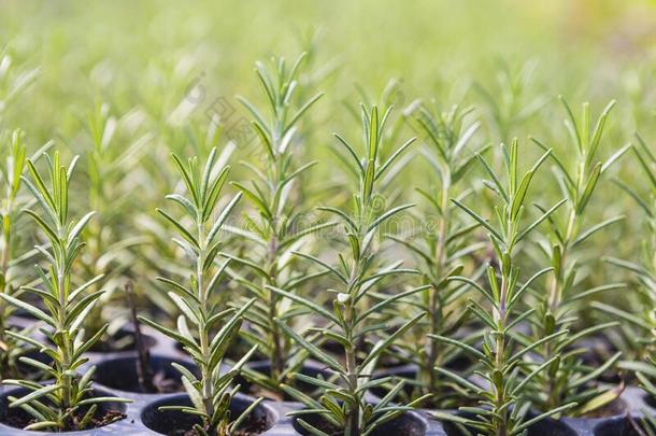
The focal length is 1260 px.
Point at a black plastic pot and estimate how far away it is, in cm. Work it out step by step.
Position in the image: (129, 374)
Endpoints: (95, 374), (194, 371)
Size in pixels = √((194 − 95)² + (374 − 371)²) = 99 px
Physical size ≈ 3.9 cm
Depth = focal length × physical size ÷ size in pixels = 1260 × 3.9 ÷ 99 = 49.6 cm
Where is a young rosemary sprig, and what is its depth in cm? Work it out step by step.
Position in the image: (275, 219)
Endpoints: (269, 390), (282, 60)
Size in pixels = √((282 − 269)² + (390 − 60)²) = 330 px
Physical size ≈ 12.3 cm
Depth = focal length × physical size ÷ size in pixels = 1260 × 12.3 ÷ 330 = 47.0 cm
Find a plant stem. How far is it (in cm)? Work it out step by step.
Position in the image: (433, 289)
Endpoints: (429, 392), (446, 168)
Size in pixels = √((446 − 429)² + (392 − 168)²) = 225 px
Physical size ≈ 8.4 cm
Depth = focal length × physical size ÷ size in pixels = 1260 × 8.4 ÷ 225 = 47.0 cm
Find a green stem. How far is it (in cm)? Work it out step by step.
Position in the image: (204, 327)
Endpoints: (198, 222), (211, 429)
Size in pixels = √((211 − 198)² + (429 − 222)²) = 207 px
Physical size ≈ 7.0 cm
Depth = focal length × physical size ÷ size in pixels = 1260 × 7.0 ÷ 207 = 42.6 cm
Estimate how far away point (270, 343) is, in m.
0.470
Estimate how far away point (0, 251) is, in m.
0.481
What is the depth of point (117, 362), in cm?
49.3
